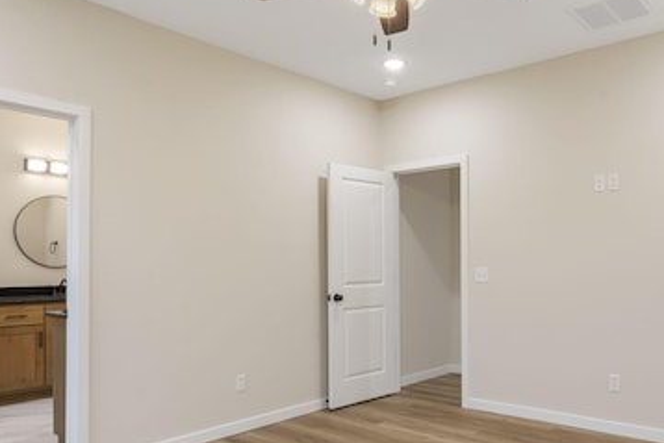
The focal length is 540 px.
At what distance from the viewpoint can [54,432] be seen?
12.6ft

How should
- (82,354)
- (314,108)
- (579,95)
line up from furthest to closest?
(314,108) > (579,95) > (82,354)

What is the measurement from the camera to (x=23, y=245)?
230 inches

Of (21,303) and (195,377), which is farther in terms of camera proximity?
(21,303)

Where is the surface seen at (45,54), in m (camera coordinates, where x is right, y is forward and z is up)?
(-1.57, 3.38, 0.91)

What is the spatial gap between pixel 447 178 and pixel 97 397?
4230 millimetres

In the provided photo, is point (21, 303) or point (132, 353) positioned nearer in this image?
point (132, 353)

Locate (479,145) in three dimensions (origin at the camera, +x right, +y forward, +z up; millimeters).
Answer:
(1265, 4585, 635)

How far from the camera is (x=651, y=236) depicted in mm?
3524

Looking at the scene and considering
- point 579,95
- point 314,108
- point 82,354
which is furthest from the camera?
point 314,108

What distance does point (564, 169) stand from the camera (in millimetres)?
4037

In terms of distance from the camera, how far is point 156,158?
378cm

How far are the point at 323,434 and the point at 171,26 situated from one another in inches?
117

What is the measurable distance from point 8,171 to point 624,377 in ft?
19.3

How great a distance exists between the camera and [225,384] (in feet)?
13.1

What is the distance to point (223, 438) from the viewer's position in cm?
388

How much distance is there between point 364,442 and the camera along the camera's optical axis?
3.67 m

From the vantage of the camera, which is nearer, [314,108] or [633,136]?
[633,136]

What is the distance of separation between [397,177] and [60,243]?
359cm

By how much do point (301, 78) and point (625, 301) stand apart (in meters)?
3.11

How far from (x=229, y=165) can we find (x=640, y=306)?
311 cm

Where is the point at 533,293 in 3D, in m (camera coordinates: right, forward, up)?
(1.60, 4.13, -0.57)

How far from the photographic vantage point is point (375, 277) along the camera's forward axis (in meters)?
4.97
